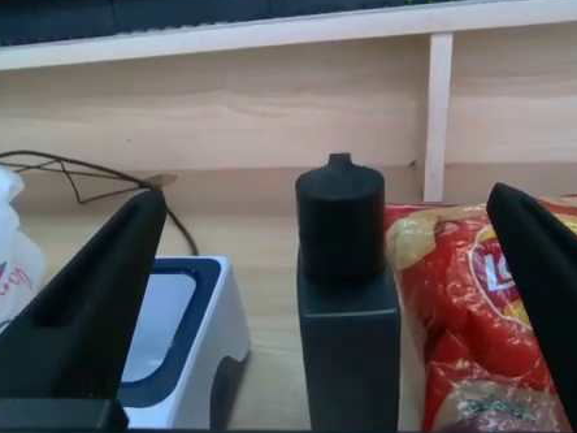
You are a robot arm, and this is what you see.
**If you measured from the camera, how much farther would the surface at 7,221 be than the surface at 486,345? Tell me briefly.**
126 mm.

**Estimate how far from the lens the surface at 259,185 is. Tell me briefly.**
It's roughly 507 mm from the lens.

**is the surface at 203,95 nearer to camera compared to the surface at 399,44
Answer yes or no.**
No

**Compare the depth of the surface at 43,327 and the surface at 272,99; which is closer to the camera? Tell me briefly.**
I'd say the surface at 43,327.

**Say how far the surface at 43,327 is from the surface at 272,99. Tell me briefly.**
~465 mm

